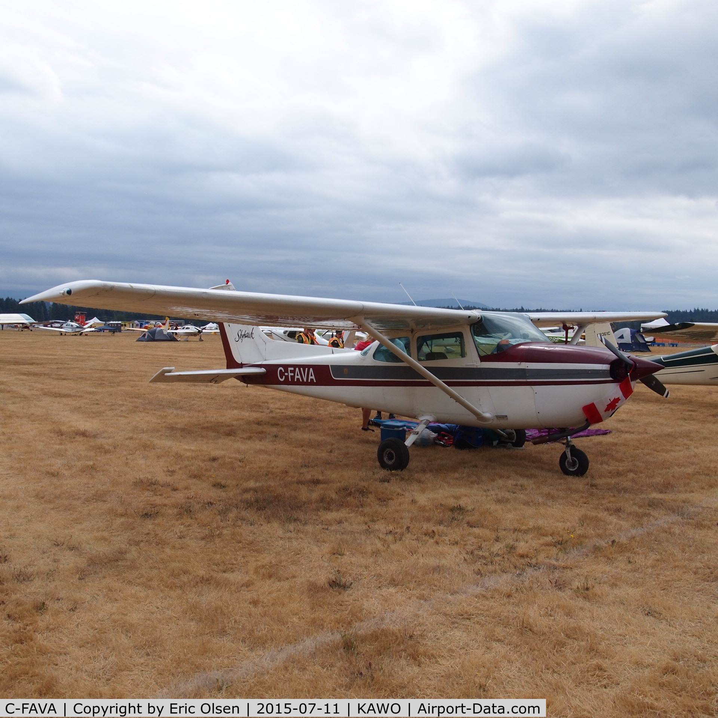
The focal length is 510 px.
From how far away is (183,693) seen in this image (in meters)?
2.66

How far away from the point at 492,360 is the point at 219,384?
1146 cm

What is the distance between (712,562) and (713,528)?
0.92 metres

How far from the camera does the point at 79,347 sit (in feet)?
110

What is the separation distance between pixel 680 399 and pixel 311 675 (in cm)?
1505

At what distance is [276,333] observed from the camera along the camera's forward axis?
2788 centimetres

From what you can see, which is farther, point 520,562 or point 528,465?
point 528,465

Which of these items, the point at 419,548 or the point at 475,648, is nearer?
the point at 475,648

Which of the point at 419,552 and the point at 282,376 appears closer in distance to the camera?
the point at 419,552

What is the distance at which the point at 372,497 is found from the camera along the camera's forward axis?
590cm

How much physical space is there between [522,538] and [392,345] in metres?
2.79

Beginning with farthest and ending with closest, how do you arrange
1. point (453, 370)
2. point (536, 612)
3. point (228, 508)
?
point (453, 370), point (228, 508), point (536, 612)

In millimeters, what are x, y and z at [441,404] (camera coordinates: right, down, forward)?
(1183, 660, 7359)

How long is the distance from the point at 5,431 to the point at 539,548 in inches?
342

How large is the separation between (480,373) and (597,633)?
403 centimetres

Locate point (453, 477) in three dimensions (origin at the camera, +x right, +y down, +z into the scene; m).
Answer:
(1.25, 1.57, 6.75)

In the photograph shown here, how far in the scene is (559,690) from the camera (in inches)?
105

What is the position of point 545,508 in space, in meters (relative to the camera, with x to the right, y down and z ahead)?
(2.02, 1.62, 5.54)

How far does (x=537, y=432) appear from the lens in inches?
359

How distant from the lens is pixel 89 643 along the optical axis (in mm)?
3059

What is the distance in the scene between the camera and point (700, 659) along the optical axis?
2943 mm

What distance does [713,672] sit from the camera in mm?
2811

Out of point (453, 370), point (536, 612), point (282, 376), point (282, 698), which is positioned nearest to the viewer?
point (282, 698)
